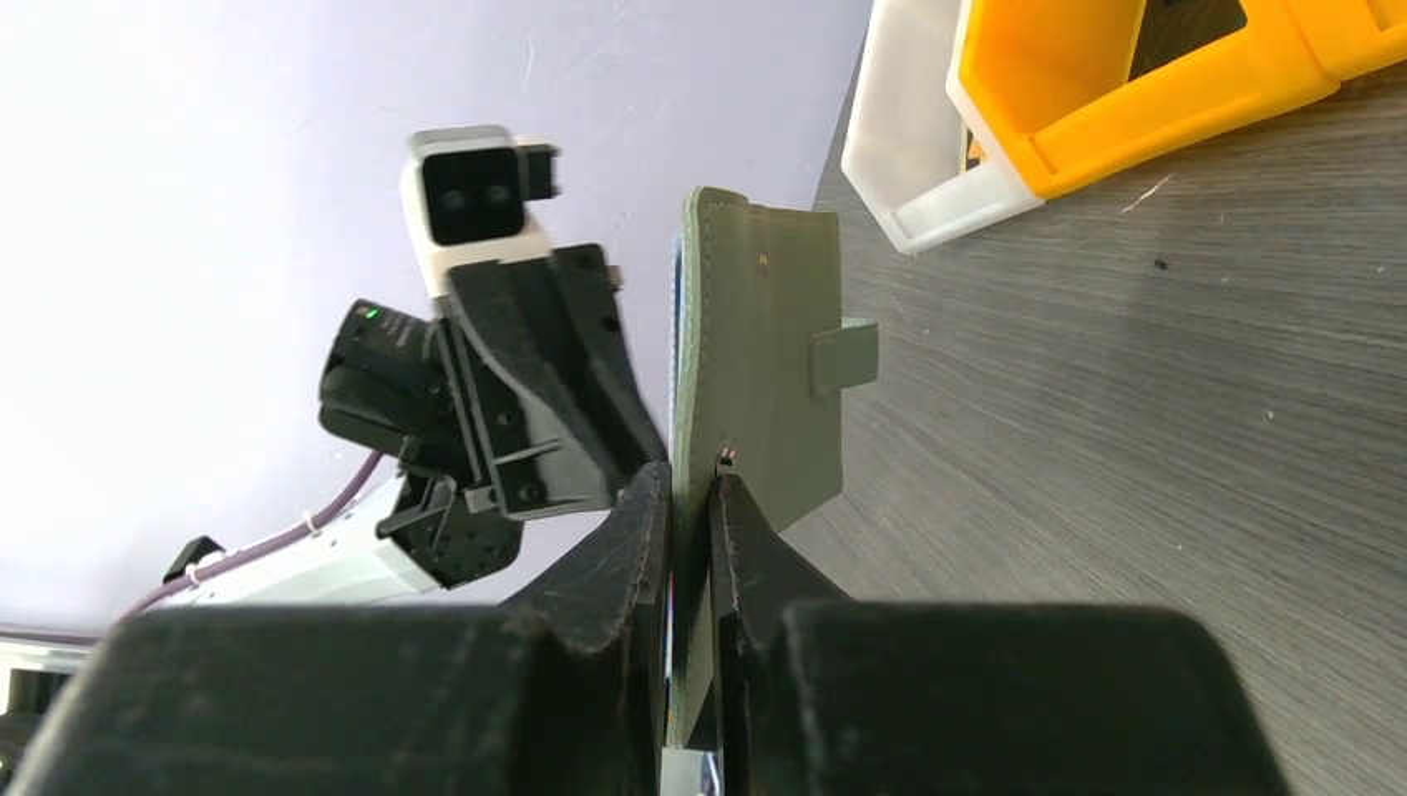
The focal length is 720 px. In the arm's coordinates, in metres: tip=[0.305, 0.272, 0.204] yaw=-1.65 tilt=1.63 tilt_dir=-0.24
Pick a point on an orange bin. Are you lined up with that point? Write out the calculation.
Orange bin: at (1082, 123)
Spot straight below the gripper: (1349, 649)
Gap right in the picture: about 0.063 m, after correcting for the viewing angle (in raw pixels, the point is left of the landing spot)
Gap up in the picture: about 0.178 m
Picture right, in the arm's axes = (cos(yaw), sin(yaw)) = (cos(-1.65), sin(-1.65)) = (-0.079, -0.997)
Picture up, in the arm's axes = (-sin(yaw), cos(yaw)) = (0.997, -0.079)
Move = gap right * picture right + gap up * picture up = 0.063 * (-0.079, -0.997) + 0.178 * (0.997, -0.079) = (0.172, -0.077) m
Target = tip + move = (0.305, 0.272) + (0.172, -0.077) = (0.477, 0.195) m
Length of the move = sqrt(0.172^2 + (-0.077)^2) = 0.188 m
Lined up (within 0.02 m)? 0.188 >= 0.02, so no
